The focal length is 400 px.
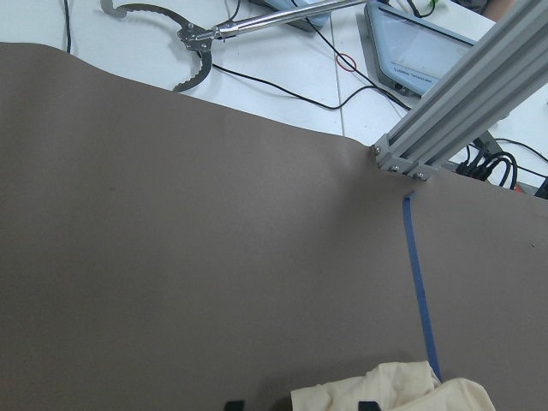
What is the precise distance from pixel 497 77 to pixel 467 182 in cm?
18.6

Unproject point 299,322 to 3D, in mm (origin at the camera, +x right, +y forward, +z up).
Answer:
(19, 305, -88)

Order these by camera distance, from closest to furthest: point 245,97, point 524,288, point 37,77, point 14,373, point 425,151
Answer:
point 14,373, point 37,77, point 425,151, point 524,288, point 245,97

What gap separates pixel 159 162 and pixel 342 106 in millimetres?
387

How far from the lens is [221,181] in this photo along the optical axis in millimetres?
340

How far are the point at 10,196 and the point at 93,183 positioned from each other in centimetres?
5.3

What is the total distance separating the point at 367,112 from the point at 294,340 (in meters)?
0.45

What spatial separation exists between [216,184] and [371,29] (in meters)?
0.57

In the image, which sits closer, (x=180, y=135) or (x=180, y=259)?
(x=180, y=259)

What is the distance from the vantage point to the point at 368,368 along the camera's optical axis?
309mm

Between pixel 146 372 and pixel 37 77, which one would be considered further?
pixel 37 77

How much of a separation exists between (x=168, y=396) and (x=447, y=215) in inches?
13.16

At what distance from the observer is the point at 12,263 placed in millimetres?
248

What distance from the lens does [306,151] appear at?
39.6 centimetres

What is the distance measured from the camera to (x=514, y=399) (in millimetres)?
348

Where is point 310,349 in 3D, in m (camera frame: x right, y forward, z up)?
(0.027, 0.298, -0.106)

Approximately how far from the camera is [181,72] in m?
0.53

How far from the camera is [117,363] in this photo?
0.24 metres

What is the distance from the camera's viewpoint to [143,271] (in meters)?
0.28

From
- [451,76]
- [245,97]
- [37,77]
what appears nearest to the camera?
[37,77]

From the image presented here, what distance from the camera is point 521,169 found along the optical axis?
0.68 metres

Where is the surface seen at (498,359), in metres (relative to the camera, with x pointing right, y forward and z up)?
(0.206, 0.365, -0.139)

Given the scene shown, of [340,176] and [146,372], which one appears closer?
[146,372]
